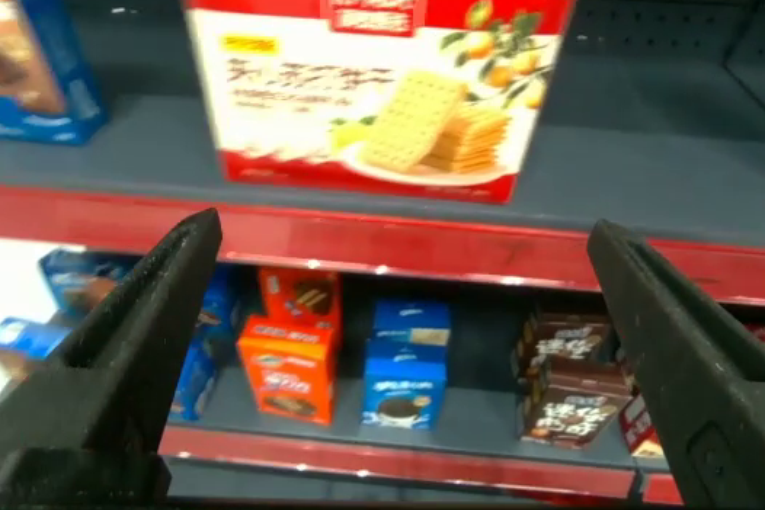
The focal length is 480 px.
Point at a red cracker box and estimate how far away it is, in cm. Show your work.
Location: (381, 85)
Opposite edges: (204, 97), (546, 97)
Span in the image = 546 - 204 = 342 px
Real span ≈ 20.1 cm
Depth = focal length × real span / span in the image = 480 × 20.1 / 342 = 28.2 cm
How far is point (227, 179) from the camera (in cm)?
33.3
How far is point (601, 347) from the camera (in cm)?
63.1
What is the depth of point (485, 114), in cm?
27.9
